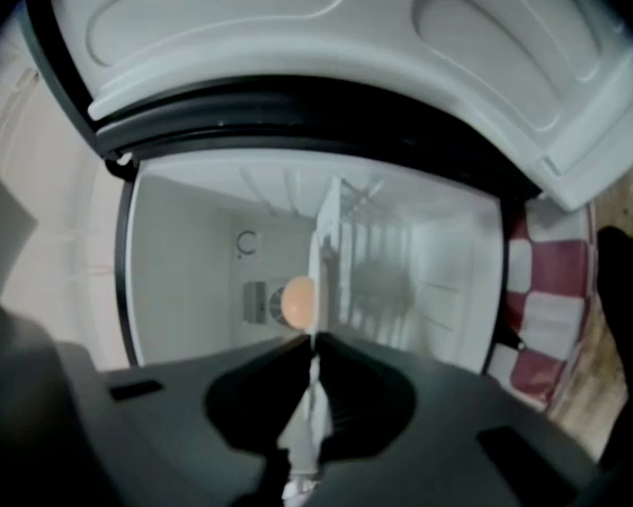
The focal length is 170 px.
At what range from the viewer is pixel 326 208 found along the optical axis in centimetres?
19.4

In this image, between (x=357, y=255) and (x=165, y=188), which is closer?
(x=165, y=188)

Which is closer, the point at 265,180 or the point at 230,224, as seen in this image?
the point at 265,180

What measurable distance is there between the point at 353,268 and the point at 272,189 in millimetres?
223

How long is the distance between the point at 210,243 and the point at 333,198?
0.21m

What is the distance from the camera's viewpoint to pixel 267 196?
0.20 m

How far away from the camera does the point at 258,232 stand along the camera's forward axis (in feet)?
1.03

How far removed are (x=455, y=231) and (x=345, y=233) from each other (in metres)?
0.19

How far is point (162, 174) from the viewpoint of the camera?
0.12 meters

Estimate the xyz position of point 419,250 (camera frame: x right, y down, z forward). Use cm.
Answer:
(20.1, -0.6, 30.3)

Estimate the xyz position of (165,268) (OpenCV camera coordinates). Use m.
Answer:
(-0.170, 0.017, 0.152)

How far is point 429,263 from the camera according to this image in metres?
0.27

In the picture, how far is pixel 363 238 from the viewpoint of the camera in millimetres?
334

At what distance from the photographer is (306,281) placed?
15.4 cm

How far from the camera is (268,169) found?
0.445 ft

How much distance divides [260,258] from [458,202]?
0.33 m

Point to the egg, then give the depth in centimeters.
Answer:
(300, 301), 14.9 centimeters

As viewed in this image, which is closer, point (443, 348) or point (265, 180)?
point (265, 180)
